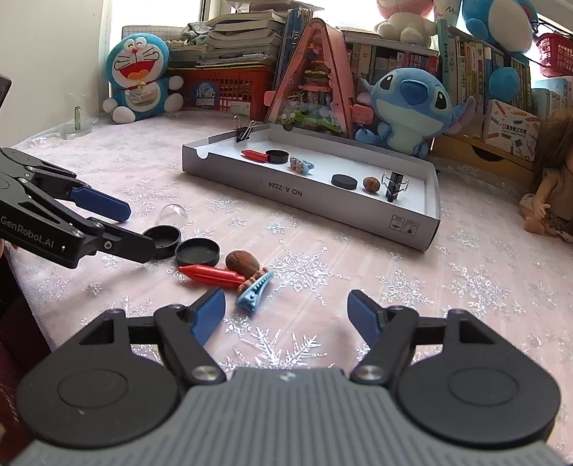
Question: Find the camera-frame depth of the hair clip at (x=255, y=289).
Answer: I'd estimate 6.7 in.

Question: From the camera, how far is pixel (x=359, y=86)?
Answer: The depth is 20.4 in.

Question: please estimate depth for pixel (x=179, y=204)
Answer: Approximately 10.7 in.

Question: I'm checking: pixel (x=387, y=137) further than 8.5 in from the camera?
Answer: yes

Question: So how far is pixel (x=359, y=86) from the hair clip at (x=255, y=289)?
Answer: It's about 20.3 in.

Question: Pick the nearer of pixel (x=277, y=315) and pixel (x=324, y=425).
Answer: Pixel (x=324, y=425) is nearer the lens.

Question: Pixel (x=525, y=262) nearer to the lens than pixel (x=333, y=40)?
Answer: yes

